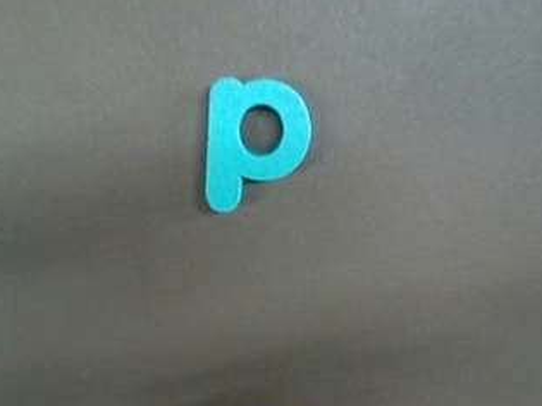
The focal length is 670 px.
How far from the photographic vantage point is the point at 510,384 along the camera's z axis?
183 mm

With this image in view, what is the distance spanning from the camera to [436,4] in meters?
0.167

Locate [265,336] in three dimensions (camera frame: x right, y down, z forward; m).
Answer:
(-0.001, 0.036, 0.176)

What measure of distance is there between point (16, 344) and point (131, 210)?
0.047 metres

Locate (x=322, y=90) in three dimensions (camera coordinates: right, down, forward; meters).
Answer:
(0.013, -0.027, 0.168)

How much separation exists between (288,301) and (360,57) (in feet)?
0.212

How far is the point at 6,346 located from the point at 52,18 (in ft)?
0.275

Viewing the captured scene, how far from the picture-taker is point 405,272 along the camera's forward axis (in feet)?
0.578

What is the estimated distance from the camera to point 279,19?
0.541 feet

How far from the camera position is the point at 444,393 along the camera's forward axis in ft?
0.597

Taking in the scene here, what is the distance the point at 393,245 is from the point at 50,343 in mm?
94

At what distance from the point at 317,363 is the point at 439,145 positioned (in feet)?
0.217

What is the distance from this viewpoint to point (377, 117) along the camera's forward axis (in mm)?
170

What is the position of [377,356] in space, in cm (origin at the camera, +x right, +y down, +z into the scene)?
(2.9, 4.2, 17.9)

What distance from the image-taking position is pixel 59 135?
0.542 feet

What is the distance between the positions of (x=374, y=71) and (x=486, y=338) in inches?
3.07

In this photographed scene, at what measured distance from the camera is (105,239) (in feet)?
0.557

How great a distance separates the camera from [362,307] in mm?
177
